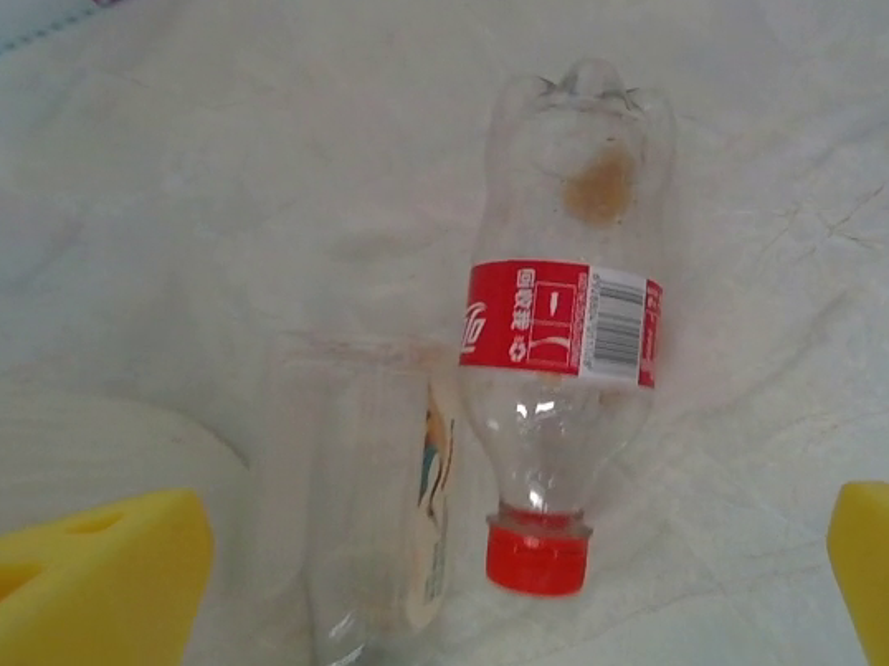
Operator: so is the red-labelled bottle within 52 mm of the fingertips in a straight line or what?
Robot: nope
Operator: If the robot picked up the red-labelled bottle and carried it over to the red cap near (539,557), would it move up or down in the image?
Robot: down
